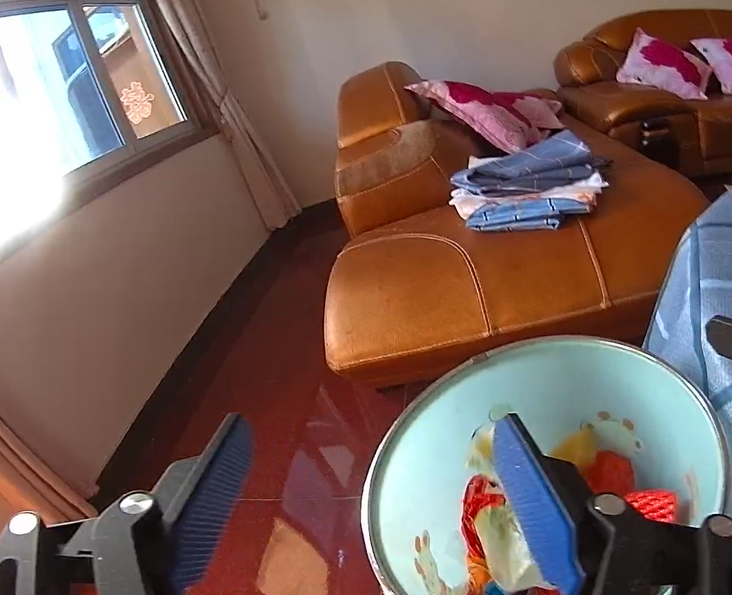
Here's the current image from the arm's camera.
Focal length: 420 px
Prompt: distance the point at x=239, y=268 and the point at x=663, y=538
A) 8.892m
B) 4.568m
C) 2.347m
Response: C

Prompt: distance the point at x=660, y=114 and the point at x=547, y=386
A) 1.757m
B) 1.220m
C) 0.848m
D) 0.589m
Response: A

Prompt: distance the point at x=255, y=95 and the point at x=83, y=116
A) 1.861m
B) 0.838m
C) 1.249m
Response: C

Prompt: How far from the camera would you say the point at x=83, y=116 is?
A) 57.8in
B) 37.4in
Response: A

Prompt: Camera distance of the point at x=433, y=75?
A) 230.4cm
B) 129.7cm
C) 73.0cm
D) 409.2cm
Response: A

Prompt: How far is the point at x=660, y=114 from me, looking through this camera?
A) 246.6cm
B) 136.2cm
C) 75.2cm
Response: B

